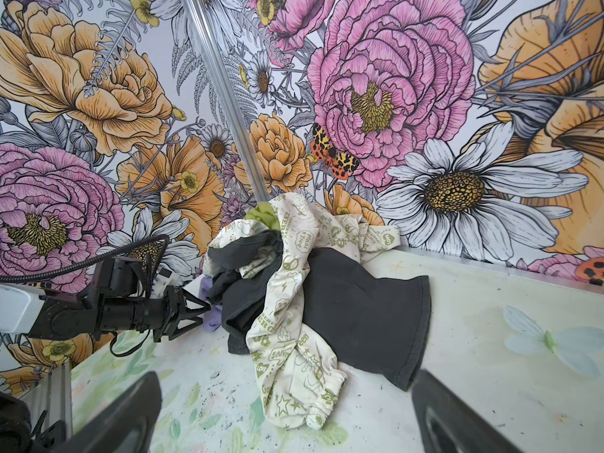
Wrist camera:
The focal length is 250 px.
For this image, determine the depth of point x=498, y=228. Answer in millimetres. Leave out the unit. 495
Find the distance between point x=236, y=419 and the camera. Answer in millimetres. Leave out the unit. 377
Check whether the distance from the camera to point x=279, y=53 is below 900 mm. (Y/N) Y
Tell me how far into the scene point x=154, y=21 sits, measured from the camera. Answer in millimetres. Leave out the unit. 675
Camera-to-point x=188, y=82 range? Answer in millimetres. Leave out the unit. 751
Give me the range from the camera to point x=484, y=23. Answer in millimetres. Leave out the unit. 388
